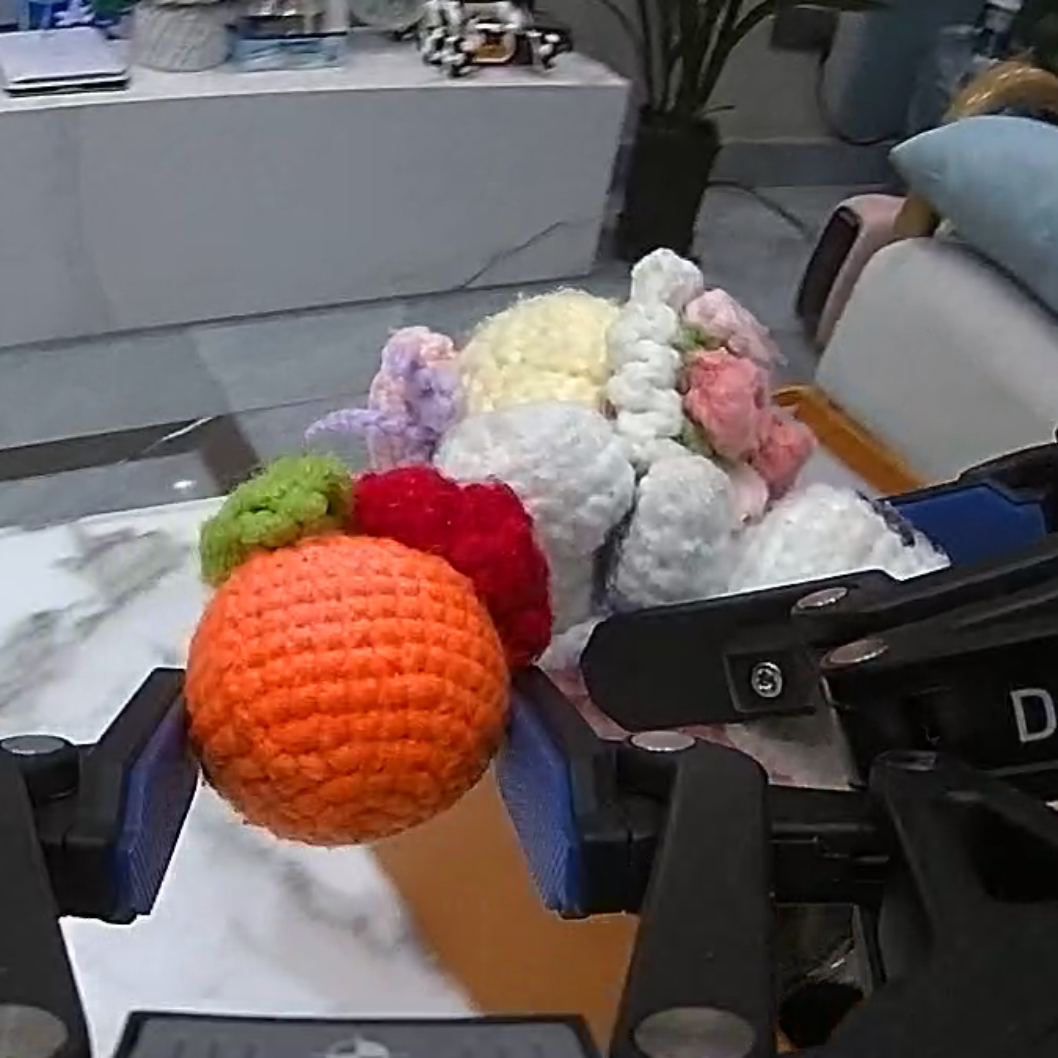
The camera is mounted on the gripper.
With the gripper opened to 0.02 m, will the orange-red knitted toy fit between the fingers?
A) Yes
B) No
B)

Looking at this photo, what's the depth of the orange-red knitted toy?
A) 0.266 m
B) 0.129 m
B)

